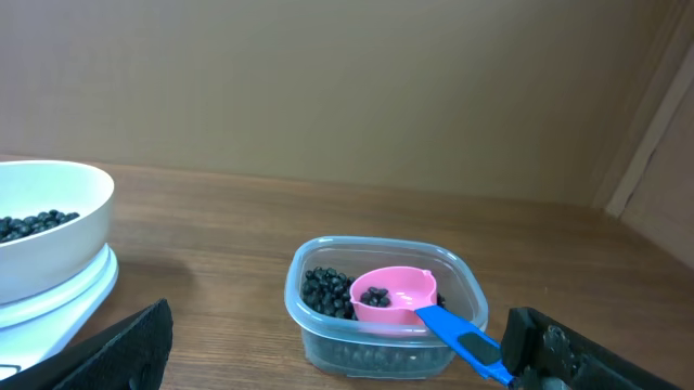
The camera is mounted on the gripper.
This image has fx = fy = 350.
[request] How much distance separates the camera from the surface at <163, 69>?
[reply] 55.2 centimeters.
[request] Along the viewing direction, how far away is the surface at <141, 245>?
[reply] 41.6 centimeters.
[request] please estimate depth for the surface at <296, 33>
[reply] 53.2 centimeters.
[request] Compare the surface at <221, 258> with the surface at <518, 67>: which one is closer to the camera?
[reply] The surface at <221, 258>.
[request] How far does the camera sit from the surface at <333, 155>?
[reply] 61.9 centimeters.
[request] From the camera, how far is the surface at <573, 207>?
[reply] 65.8 centimeters.
